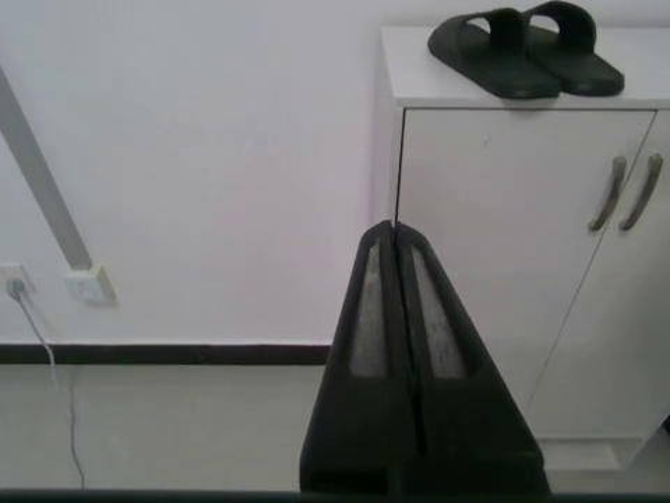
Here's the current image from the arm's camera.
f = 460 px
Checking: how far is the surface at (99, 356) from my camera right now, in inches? 36.0 inches
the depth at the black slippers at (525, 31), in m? 0.396 meters
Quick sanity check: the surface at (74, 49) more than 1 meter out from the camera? no
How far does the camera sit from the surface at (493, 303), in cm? 49.5 centimeters
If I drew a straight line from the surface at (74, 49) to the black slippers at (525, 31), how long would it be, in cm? 51.9 centimeters
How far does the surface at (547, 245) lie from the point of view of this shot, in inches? 17.4 inches
